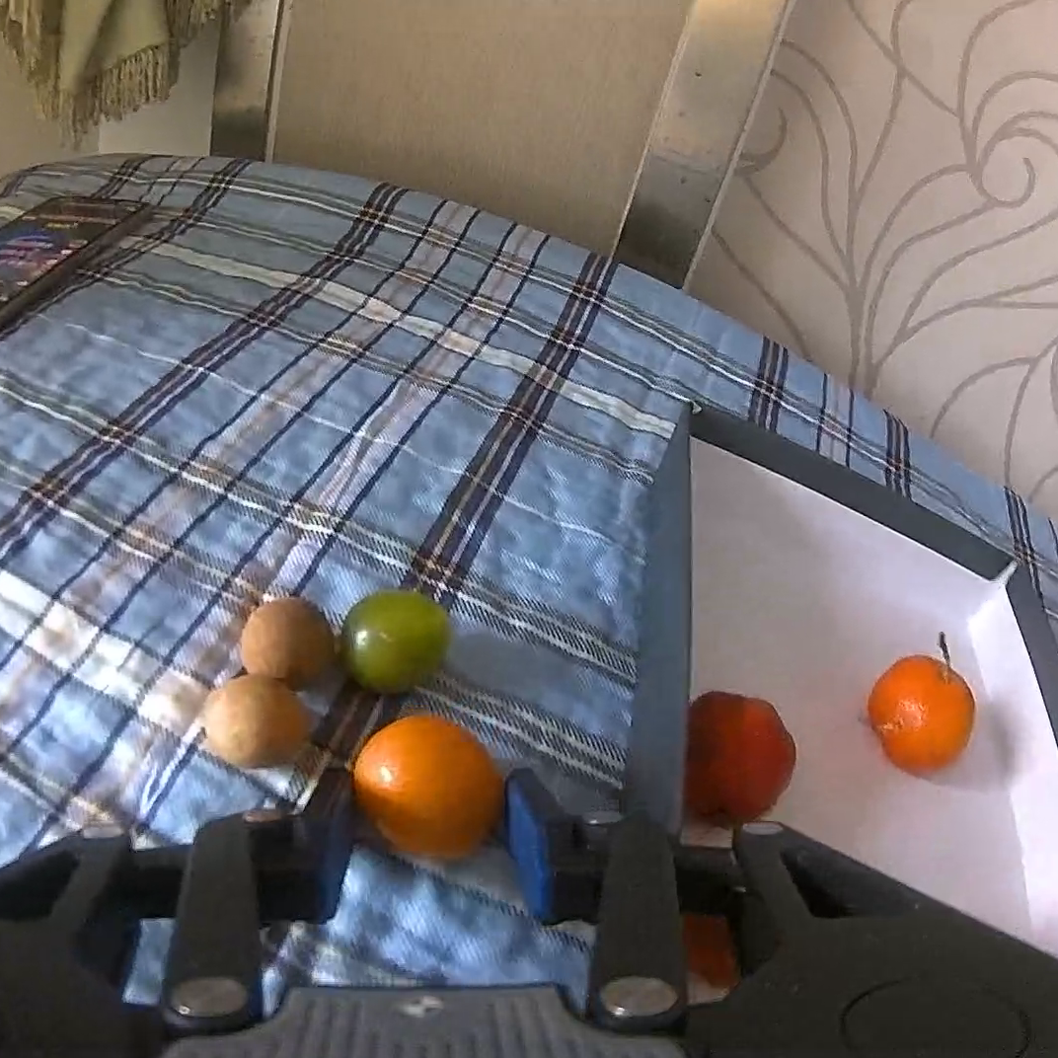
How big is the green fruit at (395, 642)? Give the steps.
True span ≈ 2.6 cm
Edges: (341, 642), (447, 642)
Span in pixels = 447 − 341 = 106 px
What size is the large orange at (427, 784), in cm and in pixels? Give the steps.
True span ≈ 2.9 cm
Edges: (381, 729), (478, 845)
Span in pixels = √((478 − 381)² + (845 − 729)²) = 151 px
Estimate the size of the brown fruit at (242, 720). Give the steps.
True span ≈ 2.4 cm
Edges: (204, 725), (307, 714)
Span in pixels = √((307 − 204)² + (725 − 714)²) = 104 px
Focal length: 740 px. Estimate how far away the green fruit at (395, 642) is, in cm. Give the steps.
Depth = focal length × true span / span in pixels = 740 × 2.6 / 106 = 18.2 cm
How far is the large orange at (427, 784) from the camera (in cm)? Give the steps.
Depth = focal length × true span / span in pixels = 740 × 2.9 / 151 = 14.2 cm
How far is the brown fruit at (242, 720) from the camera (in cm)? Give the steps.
Depth = focal length × true span / span in pixels = 740 × 2.4 / 104 = 17.1 cm
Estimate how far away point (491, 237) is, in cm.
36.2
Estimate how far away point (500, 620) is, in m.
0.215
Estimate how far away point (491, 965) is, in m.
0.149
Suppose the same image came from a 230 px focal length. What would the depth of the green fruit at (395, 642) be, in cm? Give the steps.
Depth = focal length × true span / span in pixels = 230 × 2.6 / 106 = 5.6 cm
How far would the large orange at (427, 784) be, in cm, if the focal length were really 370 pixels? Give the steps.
Depth = focal length × true span / span in pixels = 370 × 2.9 / 151 = 7.1 cm
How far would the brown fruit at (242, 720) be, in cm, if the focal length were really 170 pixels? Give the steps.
Depth = focal length × true span / span in pixels = 170 × 2.4 / 104 = 3.9 cm
